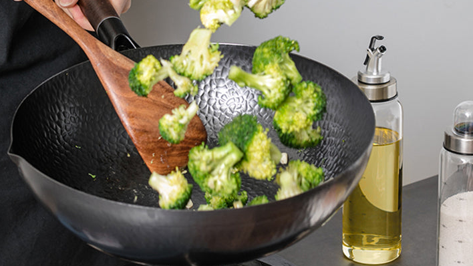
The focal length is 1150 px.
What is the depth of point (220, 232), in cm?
85.2
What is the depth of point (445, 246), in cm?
123.7
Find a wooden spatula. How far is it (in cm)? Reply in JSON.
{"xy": [118, 86], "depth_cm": 105.6}
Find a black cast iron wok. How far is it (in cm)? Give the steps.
Location: (119, 178)
Edge pixels: (15, 162), (362, 170)
Size in pixels = sqrt((362 - 15)**2 + (170 - 162)**2) = 347 px
Real size ~ 31.2 cm
Depth = focal length * real size / size in pixels = 1150 * 31.2 / 347 = 103.4 cm
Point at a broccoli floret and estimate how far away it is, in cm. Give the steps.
Location: (156, 75)
Edge pixels: (129, 71), (198, 87)
Size in pixels = sqrt((198 - 129)**2 + (87 - 71)**2) = 71 px
Real size ~ 6.0 cm
Depth = focal length * real size / size in pixels = 1150 * 6.0 / 71 = 97.2 cm
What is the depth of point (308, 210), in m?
0.871
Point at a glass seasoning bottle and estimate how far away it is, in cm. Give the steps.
Location: (378, 173)
Edge pixels: (372, 263), (382, 37)
Size in pixels = sqrt((382 - 372)**2 + (263 - 37)**2) = 226 px
Real size ~ 25.0 cm
Depth = focal length * real size / size in pixels = 1150 * 25.0 / 226 = 127.2 cm
